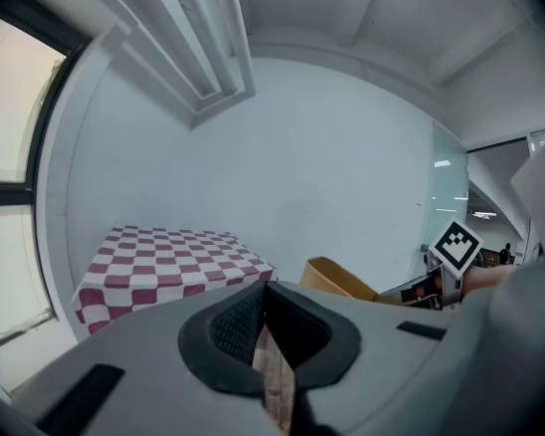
[request] Work out how far the table @ <168, 257> is from the camera's viewpoint.
a) 27cm b) 6cm c) 56cm d) 13cm
[reply] c)
[request] Can you tell how far the container @ <342, 279> is from the camera?
a) 27cm b) 39cm
[reply] a)
[request] Estimate the distance between the camera and the point at <282, 127>.
a) 112cm b) 175cm c) 72cm
[reply] a)
